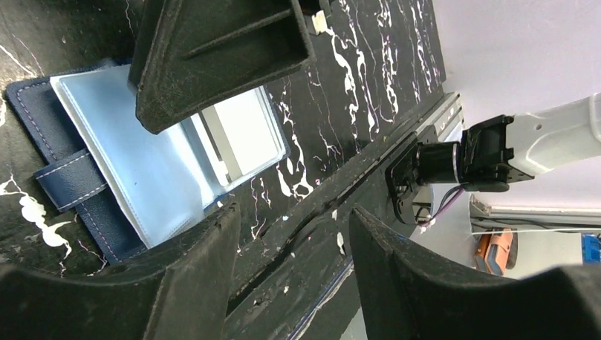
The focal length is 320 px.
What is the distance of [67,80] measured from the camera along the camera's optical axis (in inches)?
5.77

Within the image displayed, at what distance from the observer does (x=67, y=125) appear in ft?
0.536

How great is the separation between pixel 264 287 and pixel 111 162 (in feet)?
0.523

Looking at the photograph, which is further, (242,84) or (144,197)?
(144,197)

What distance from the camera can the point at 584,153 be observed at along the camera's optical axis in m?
0.326

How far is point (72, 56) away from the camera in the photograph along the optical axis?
16.6 centimetres

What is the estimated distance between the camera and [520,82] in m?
0.625

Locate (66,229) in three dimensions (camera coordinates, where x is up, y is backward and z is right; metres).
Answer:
(-0.030, -0.161, -0.119)

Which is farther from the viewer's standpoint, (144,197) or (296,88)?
(296,88)

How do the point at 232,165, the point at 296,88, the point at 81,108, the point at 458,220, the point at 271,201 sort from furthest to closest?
the point at 458,220, the point at 296,88, the point at 271,201, the point at 232,165, the point at 81,108

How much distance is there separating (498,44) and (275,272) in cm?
62.2

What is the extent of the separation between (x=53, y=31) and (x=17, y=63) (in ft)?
0.080

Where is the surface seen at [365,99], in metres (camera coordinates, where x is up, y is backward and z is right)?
(0.087, -0.398, 0.080)

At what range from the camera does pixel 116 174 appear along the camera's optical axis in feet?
0.528

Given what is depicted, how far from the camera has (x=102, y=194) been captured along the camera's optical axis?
0.166 metres

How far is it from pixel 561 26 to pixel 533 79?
0.094 m

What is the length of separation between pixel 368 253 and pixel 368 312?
0.019 m

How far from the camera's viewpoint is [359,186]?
0.386m

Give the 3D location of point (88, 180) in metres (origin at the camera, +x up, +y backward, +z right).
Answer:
(-0.005, -0.155, -0.103)

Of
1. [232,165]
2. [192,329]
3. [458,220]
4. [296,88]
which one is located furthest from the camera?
[458,220]

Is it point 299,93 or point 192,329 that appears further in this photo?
point 299,93

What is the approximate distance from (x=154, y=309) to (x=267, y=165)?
18.7cm

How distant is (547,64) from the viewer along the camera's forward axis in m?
0.589
